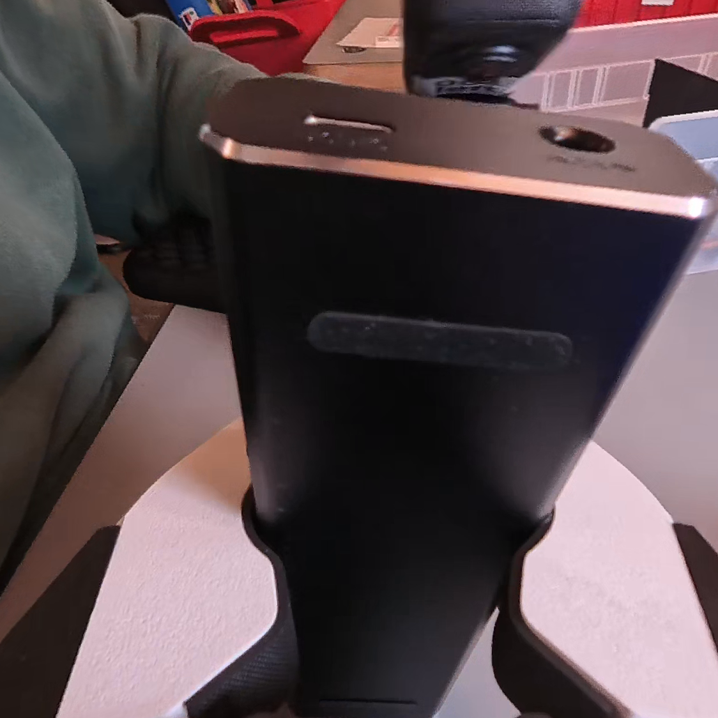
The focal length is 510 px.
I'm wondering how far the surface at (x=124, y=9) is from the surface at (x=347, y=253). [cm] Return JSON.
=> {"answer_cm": 115.0}
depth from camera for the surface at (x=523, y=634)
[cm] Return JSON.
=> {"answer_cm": 6.4}
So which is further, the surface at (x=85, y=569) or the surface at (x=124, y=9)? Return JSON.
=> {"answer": "surface at (x=124, y=9)"}
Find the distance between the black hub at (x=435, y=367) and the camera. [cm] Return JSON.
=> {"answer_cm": 6.4}
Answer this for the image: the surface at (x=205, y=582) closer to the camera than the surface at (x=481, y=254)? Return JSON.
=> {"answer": false}
